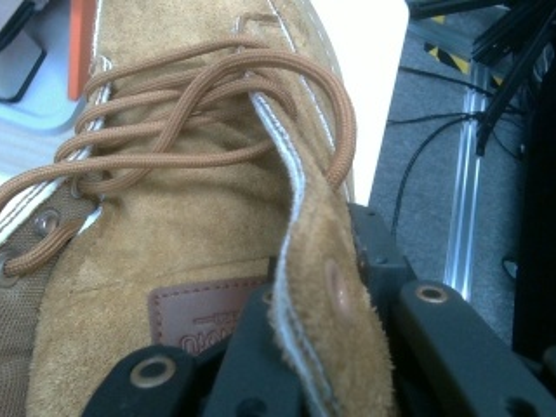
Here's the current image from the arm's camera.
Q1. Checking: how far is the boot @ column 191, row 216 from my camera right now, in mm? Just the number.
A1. 161

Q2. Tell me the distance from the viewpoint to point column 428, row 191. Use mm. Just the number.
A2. 1135

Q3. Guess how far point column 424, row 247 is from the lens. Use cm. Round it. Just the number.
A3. 110

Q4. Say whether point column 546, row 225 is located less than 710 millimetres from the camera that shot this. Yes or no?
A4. No.

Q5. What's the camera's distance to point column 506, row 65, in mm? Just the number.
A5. 1267

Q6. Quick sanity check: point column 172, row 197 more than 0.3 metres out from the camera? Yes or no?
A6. No.

